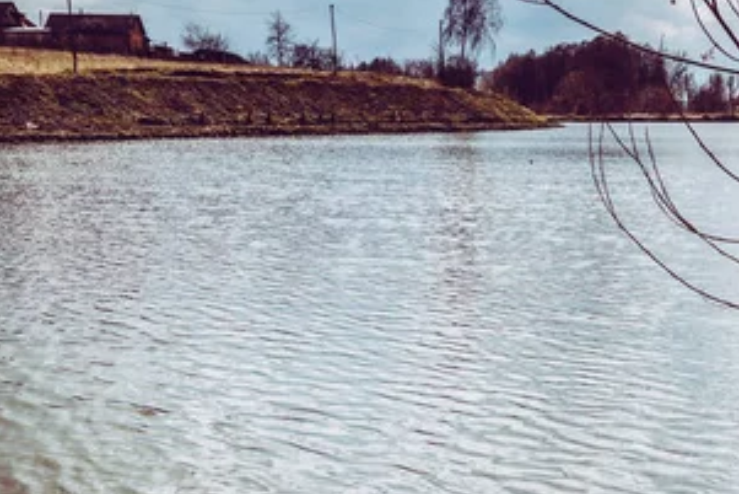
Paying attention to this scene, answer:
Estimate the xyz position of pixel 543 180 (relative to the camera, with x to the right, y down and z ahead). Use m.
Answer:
(5.90, -2.23, 37.64)

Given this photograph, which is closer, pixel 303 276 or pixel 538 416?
pixel 538 416

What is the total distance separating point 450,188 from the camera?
33.9 m

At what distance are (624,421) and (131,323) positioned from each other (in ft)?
19.8

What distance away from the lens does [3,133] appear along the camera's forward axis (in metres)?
58.6

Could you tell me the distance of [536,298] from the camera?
14566mm

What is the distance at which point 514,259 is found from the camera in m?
18.3

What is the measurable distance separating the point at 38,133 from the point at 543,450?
5444cm

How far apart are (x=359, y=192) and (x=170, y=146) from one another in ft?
87.6

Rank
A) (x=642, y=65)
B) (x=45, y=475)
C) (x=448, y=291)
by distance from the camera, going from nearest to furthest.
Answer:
1. (x=642, y=65)
2. (x=45, y=475)
3. (x=448, y=291)

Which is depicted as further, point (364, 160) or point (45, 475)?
point (364, 160)

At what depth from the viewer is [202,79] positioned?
78.7 m

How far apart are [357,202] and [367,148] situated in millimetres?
30282

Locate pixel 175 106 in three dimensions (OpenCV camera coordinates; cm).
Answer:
(-1230, -885, 7162)

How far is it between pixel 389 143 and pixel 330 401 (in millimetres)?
56137

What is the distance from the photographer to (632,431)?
8546 mm

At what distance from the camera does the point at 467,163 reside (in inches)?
1842

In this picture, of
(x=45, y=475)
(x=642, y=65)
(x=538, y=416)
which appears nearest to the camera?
(x=642, y=65)

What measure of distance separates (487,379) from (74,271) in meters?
8.19

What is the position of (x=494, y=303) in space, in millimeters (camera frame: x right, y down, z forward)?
(1601, 723, 14164)

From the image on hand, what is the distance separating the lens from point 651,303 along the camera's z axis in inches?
555

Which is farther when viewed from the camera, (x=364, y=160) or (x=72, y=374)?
(x=364, y=160)

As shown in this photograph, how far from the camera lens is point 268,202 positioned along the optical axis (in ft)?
90.6
